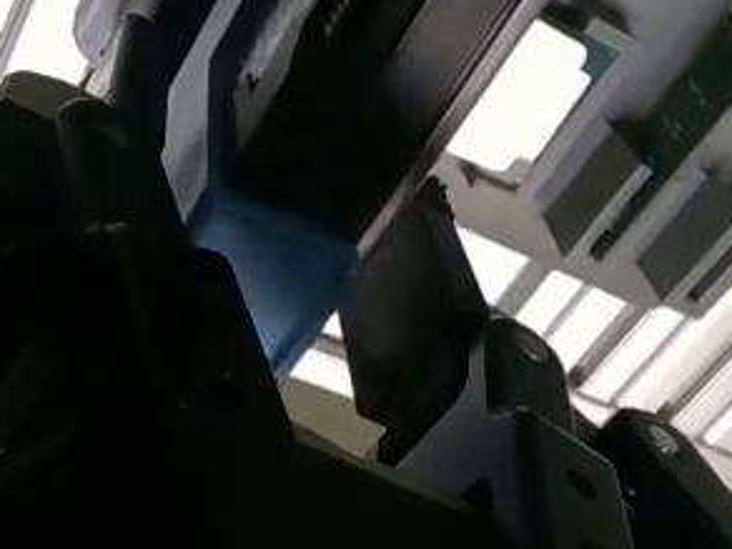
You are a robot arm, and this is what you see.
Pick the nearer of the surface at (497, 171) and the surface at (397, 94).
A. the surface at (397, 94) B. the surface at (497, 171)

A.

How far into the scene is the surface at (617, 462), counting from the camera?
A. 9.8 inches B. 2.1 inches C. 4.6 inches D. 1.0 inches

C.

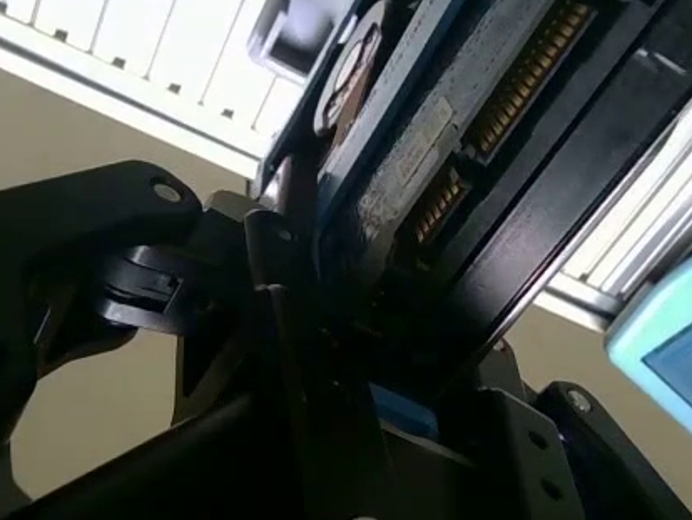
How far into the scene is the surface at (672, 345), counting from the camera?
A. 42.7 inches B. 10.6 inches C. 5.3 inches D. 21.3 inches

D.

